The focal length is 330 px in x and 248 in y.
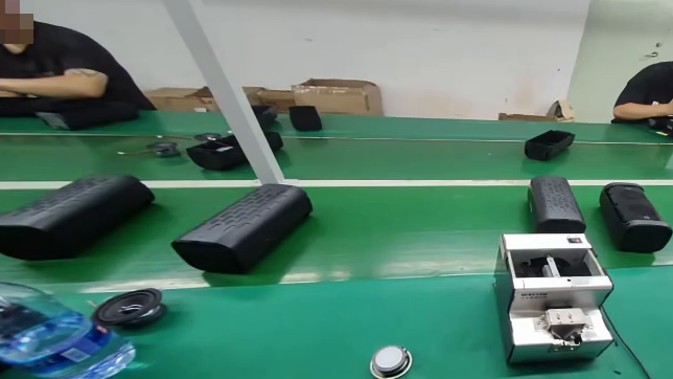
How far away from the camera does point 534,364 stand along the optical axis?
34.7 centimetres

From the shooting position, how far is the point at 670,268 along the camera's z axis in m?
0.452

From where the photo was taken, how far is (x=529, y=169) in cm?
106.5

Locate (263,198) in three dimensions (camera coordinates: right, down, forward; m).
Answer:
(-0.121, 0.025, 0.751)

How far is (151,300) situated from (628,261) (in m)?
0.821

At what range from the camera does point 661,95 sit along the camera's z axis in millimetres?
1335

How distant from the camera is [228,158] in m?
1.086

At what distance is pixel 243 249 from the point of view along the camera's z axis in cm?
66.2

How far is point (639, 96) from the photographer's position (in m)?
1.408

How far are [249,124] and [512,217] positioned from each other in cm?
64.4

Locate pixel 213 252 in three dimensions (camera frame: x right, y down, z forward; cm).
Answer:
(-17.7, 13.6, 65.9)

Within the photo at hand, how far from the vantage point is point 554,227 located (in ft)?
1.663

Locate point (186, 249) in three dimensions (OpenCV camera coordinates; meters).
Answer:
(-0.214, 0.130, 0.676)

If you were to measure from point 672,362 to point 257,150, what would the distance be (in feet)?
3.220

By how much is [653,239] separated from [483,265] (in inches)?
13.70

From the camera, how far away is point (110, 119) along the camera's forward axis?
6.163 feet

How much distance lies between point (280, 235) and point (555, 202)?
54.6 cm
